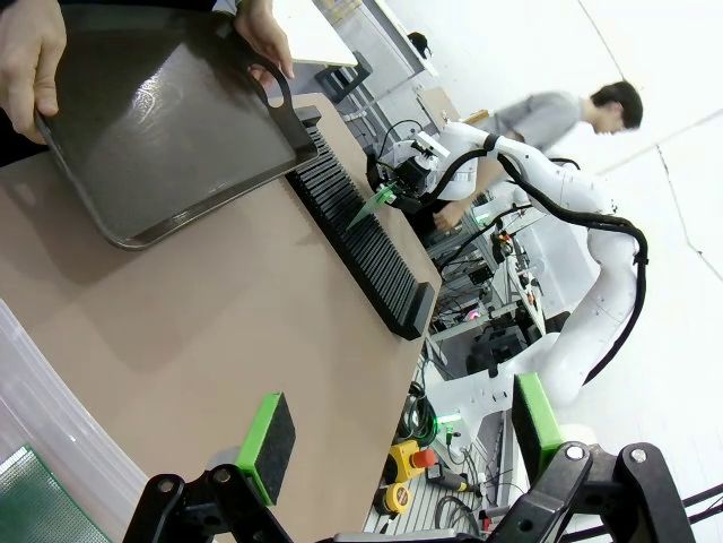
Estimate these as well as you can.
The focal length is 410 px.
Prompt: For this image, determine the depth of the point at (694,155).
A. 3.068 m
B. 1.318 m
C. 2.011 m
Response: A.

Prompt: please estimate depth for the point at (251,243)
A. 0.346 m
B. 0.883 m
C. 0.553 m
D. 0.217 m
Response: C.

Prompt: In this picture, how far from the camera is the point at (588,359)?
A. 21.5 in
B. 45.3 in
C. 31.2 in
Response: C.

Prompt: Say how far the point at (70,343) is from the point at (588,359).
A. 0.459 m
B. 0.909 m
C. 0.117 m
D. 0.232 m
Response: B.

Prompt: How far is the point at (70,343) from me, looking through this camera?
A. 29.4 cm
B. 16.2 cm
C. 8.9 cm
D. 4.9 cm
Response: A.

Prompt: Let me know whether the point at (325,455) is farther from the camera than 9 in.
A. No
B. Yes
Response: B.

